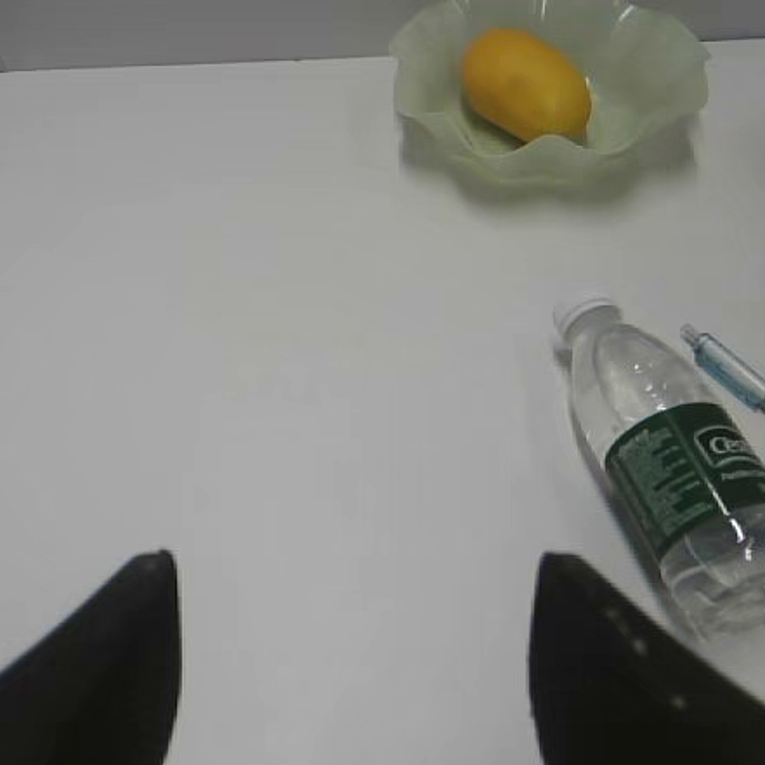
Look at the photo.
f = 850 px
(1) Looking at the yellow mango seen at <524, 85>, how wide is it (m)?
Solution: 0.060 m
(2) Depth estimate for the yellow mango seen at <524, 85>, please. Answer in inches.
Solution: 22.2 in
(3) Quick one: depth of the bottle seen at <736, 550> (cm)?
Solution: 33.5 cm
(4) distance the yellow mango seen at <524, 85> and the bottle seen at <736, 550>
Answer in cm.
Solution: 34.8 cm
